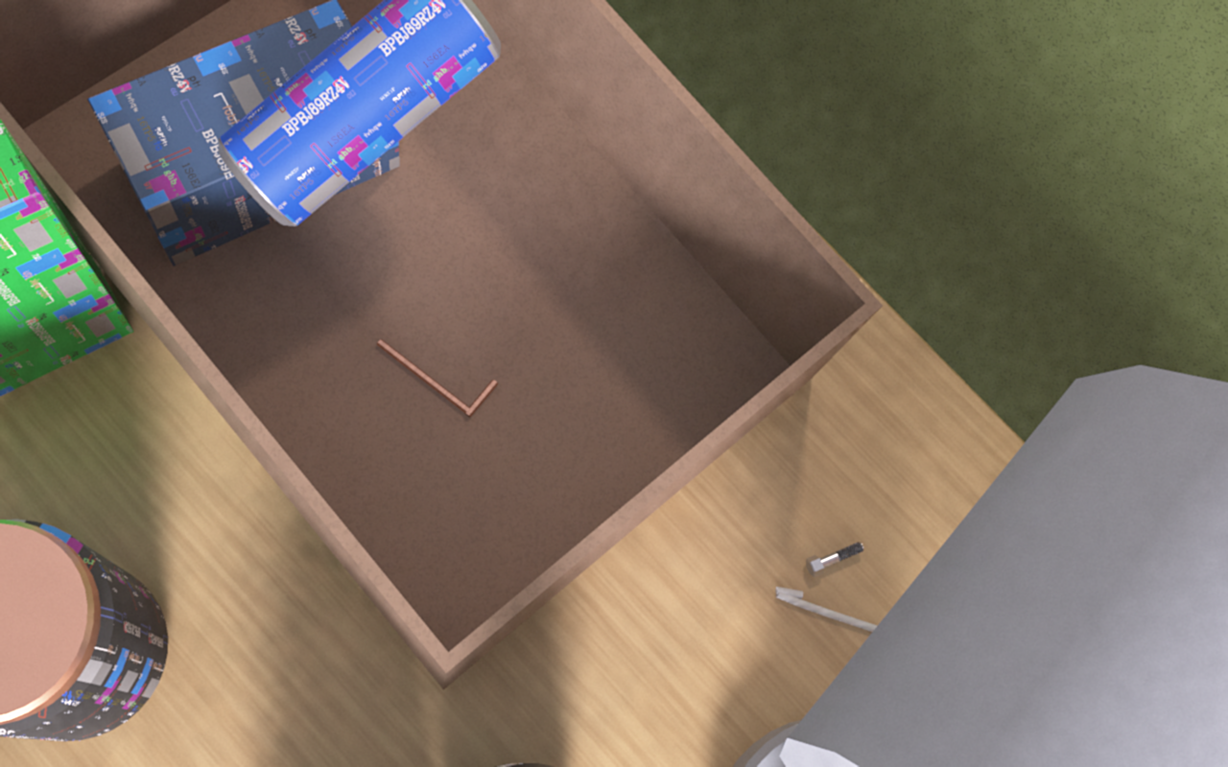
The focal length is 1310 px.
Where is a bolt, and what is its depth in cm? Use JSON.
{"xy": [831, 559], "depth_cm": 69.1}
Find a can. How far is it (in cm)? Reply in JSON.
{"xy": [356, 102], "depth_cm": 59.2}
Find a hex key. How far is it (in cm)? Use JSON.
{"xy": [436, 384], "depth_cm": 69.0}
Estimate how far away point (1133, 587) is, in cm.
24.1
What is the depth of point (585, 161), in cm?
74.2
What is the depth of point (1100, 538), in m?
0.249
